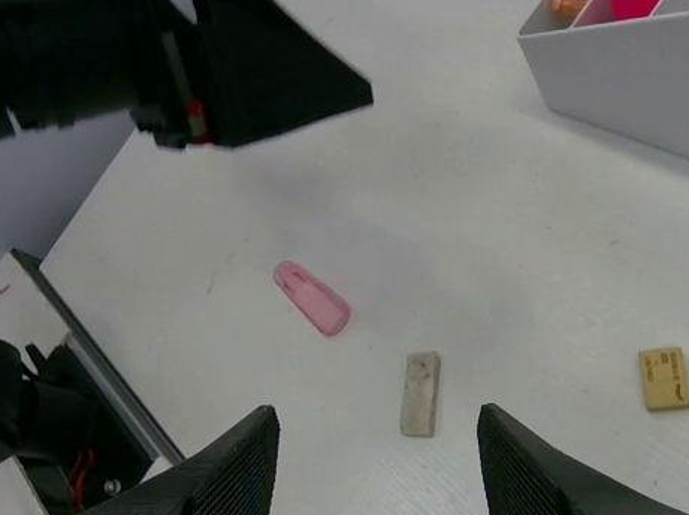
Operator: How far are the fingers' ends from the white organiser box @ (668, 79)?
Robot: The white organiser box @ (668, 79) is 259 millimeters away.
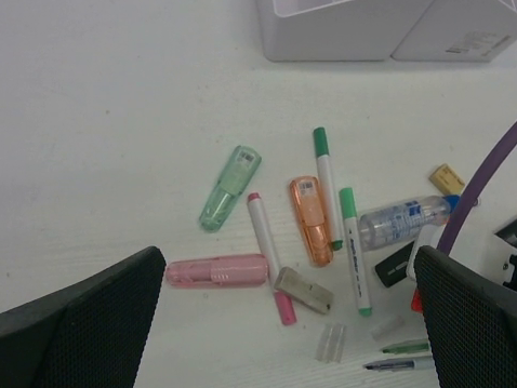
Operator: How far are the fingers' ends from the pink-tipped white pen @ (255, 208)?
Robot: The pink-tipped white pen @ (255, 208) is 243 millimeters away.
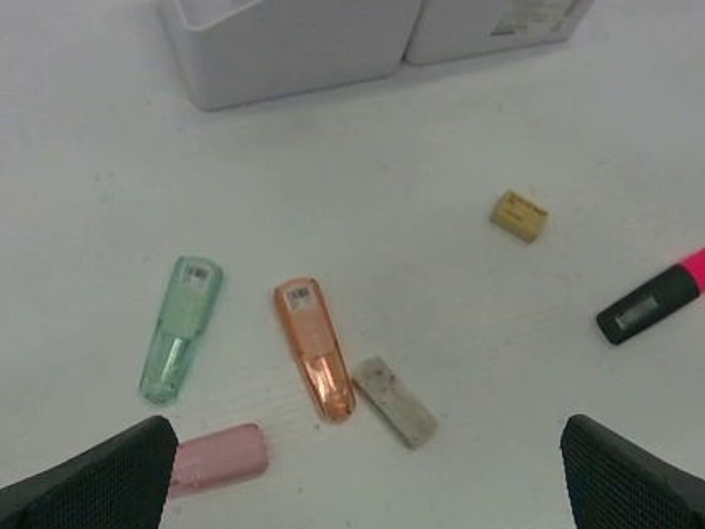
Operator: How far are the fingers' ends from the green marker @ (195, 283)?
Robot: The green marker @ (195, 283) is 246 millimeters away.
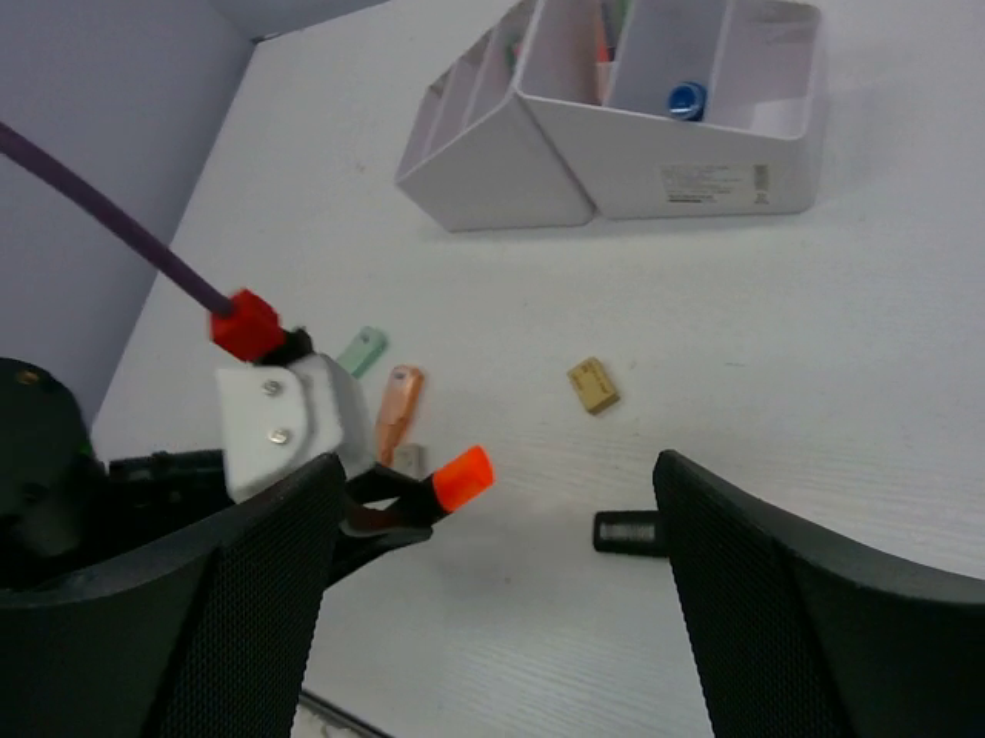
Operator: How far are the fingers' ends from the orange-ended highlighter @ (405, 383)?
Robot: The orange-ended highlighter @ (405, 383) is 329 millimeters away.
